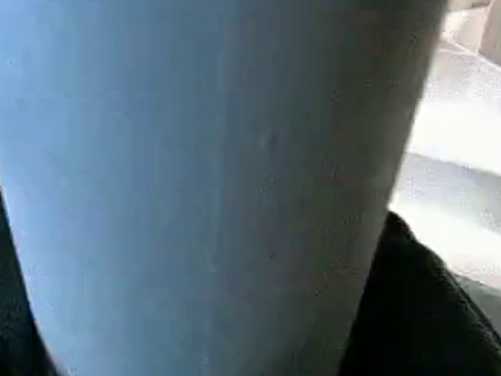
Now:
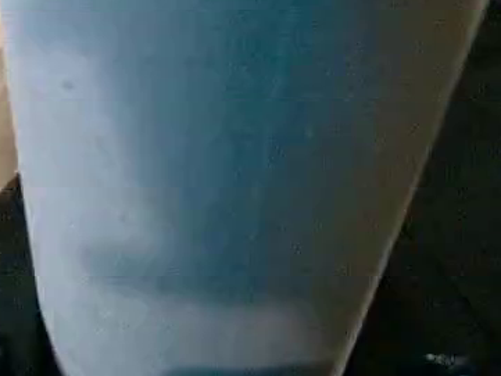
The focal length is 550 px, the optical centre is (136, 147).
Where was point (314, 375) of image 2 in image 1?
on the gripper
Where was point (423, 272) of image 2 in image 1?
on the gripper
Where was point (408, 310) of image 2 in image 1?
on the gripper
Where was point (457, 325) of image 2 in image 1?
on the gripper
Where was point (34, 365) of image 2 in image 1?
on the gripper
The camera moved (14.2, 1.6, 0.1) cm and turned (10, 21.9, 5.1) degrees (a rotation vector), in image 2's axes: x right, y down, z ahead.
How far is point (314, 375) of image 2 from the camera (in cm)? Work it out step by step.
Match in image 1: it moves with the camera, so can't triangulate
Depth by eye ≈ 6.5 cm
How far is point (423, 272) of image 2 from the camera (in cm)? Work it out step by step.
Match in image 1: it moves with the camera, so can't triangulate
Depth by eye ≈ 7.3 cm
